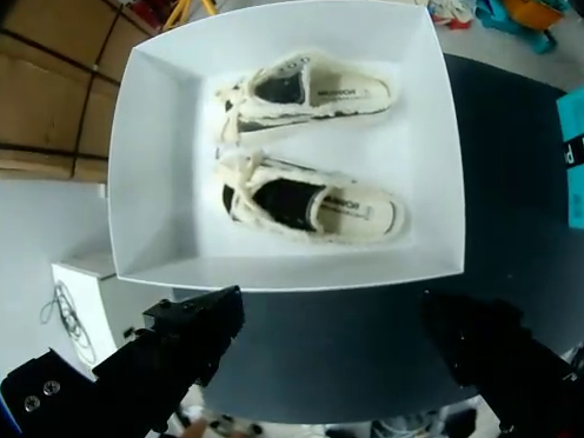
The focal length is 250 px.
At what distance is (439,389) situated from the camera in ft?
1.088

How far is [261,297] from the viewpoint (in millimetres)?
363

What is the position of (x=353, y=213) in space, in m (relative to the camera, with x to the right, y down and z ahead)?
(0.079, -0.007, 0.311)

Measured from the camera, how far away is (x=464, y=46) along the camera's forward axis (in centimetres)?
91.3

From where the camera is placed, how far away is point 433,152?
0.775 ft

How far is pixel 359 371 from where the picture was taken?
35.0cm

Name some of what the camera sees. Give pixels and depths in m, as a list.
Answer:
- white box (148, 151): 0.285 m

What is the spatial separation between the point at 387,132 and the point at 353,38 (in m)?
0.143

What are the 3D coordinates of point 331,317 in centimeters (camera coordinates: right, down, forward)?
(5.5, 14.8, 35.0)

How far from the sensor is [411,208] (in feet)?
1.045

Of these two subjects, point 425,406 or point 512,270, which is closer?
point 512,270

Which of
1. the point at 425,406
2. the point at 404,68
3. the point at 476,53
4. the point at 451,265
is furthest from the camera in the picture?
the point at 476,53

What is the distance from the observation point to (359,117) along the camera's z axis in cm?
29.1

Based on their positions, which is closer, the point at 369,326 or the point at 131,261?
the point at 131,261

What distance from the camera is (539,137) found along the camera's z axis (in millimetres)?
272

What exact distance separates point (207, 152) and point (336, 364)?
0.390 metres

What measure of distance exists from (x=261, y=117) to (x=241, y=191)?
9.0 cm

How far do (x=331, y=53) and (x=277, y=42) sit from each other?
0.081 metres
